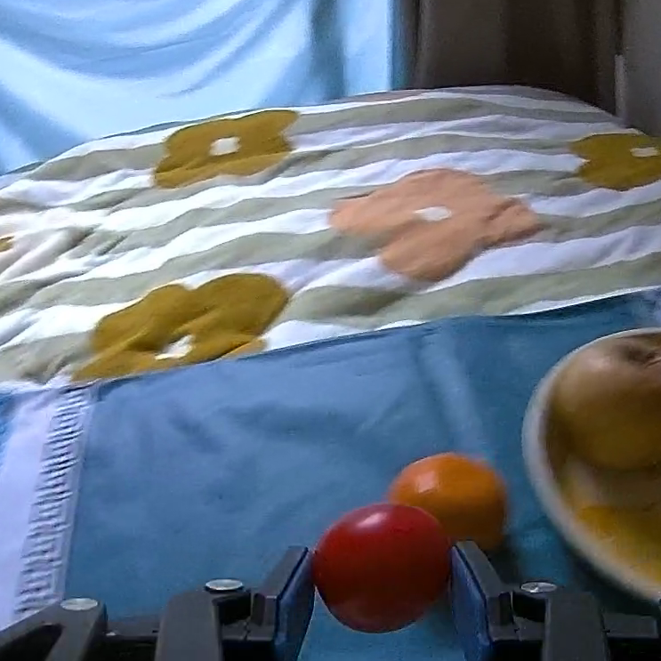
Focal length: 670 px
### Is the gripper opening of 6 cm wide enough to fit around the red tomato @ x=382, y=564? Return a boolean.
True

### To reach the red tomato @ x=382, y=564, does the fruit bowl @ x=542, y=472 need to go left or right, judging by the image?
Left

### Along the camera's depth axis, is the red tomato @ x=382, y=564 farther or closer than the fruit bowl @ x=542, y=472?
Closer

